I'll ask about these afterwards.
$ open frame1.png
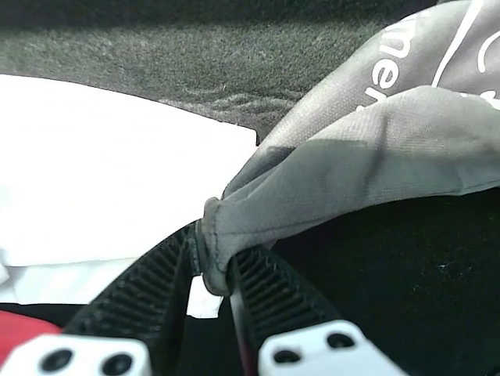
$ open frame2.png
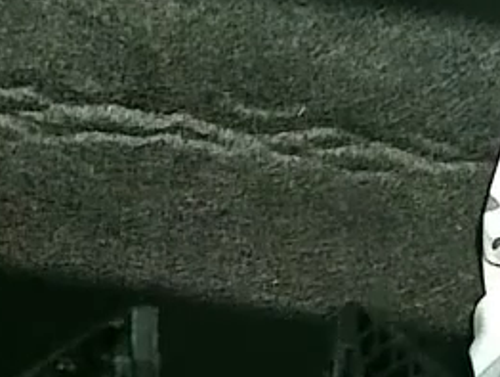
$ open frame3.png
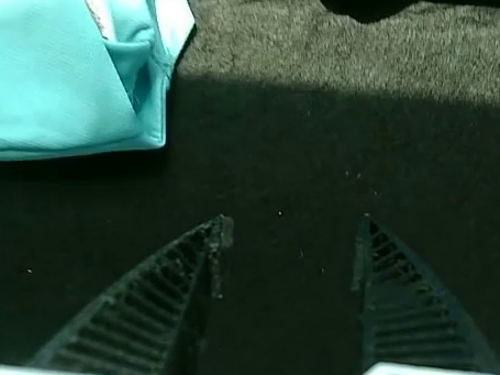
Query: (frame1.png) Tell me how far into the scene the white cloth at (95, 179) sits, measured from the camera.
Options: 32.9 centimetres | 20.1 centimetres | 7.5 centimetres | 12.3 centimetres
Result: 20.1 centimetres
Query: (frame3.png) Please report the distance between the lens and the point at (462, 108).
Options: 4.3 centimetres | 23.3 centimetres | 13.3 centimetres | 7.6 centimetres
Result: 23.3 centimetres
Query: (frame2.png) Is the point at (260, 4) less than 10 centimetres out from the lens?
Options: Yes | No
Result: No
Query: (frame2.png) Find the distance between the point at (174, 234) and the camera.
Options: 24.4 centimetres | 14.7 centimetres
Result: 24.4 centimetres
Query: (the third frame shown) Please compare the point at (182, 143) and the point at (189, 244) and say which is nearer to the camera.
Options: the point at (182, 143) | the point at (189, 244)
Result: the point at (189, 244)
